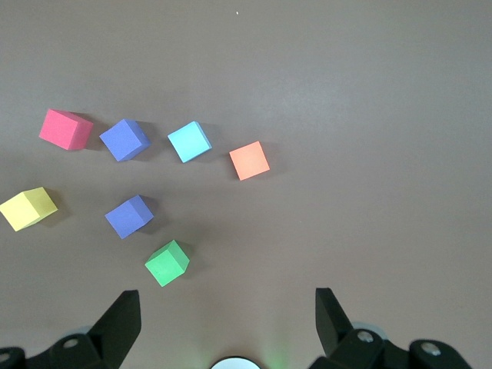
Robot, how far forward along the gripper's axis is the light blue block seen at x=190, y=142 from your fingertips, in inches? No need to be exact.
17 in
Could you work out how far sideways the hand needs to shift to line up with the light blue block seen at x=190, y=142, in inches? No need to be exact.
4 in left
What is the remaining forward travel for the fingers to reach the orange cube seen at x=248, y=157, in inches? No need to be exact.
17 in
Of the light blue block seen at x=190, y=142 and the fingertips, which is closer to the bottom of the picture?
the fingertips
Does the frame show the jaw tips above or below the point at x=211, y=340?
above
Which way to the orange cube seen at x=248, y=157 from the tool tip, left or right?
right
